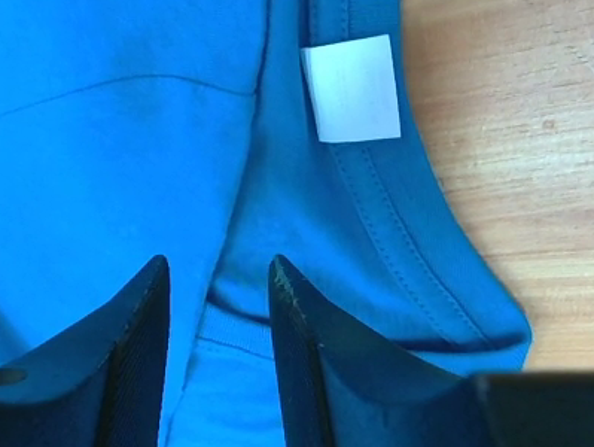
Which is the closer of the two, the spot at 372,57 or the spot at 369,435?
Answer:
The spot at 369,435.
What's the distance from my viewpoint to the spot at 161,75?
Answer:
154mm.
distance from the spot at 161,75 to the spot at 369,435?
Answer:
129mm.
